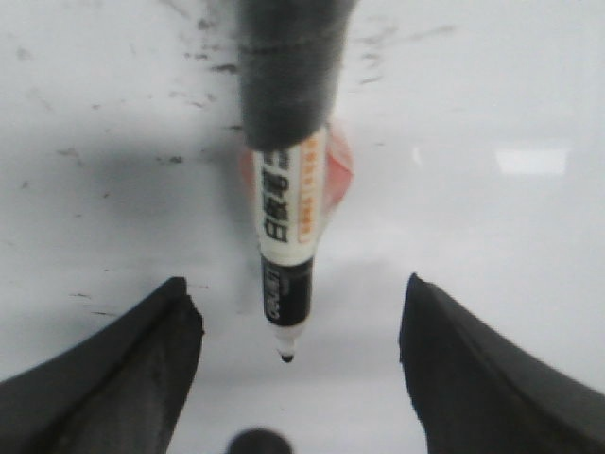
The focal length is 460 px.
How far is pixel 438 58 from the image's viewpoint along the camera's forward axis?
115mm

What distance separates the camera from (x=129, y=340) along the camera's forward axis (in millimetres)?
88

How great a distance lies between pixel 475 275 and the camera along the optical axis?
17.3cm

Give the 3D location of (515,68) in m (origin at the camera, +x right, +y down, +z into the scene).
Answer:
(0.052, -0.034, 0.115)

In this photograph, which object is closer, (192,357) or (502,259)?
(192,357)

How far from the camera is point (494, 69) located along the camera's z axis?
0.380 feet

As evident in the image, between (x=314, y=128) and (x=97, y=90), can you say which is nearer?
(x=314, y=128)

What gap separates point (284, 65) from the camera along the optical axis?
0.089m

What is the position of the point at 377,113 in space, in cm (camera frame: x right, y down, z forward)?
(2.0, -2.5, 12.7)

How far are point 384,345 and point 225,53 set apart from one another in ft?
0.491

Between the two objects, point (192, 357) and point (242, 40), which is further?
point (192, 357)

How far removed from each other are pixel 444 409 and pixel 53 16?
0.123m

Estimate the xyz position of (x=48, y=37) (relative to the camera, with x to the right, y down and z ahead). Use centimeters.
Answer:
(-6.2, -4.1, 11.3)

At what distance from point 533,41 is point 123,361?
11.2cm

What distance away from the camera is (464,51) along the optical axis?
11.3cm

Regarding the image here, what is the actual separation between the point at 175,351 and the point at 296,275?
0.126 feet

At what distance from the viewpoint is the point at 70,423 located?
6.4 centimetres

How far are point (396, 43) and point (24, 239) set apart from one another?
0.142m

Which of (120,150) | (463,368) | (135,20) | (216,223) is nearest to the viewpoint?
(463,368)

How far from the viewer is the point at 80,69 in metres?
0.118

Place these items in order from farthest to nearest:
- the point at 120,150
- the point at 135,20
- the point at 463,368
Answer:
1. the point at 120,150
2. the point at 135,20
3. the point at 463,368

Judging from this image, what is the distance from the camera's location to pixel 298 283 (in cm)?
13.3

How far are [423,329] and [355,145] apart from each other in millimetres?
55
